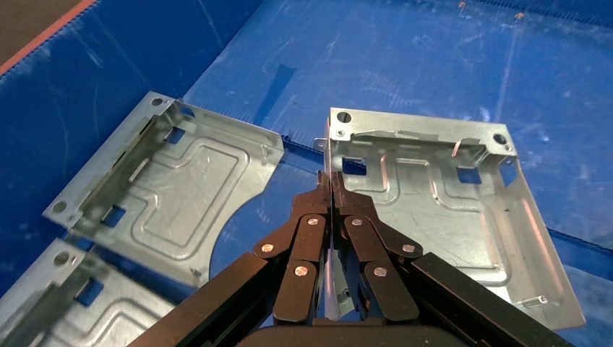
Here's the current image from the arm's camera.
1. how far away is the surface at [76, 97] from the surface at [146, 127]
I need it in cm. Number only.
4.5
2. In this picture, how far from the camera is the surface at [517, 116]? I need it in cm. Number only.
24.3
3. I want to know how far the surface at [410, 121] is from the camera. I need it in cm. Number only.
17.5
4. Can you tell how far the surface at [146, 127] is from the camera? I need it in cm. Number only.
23.1
5. Tell me how far into the scene the surface at [76, 97] sits, measured from the camera. I need it in cm. Number only.
20.1
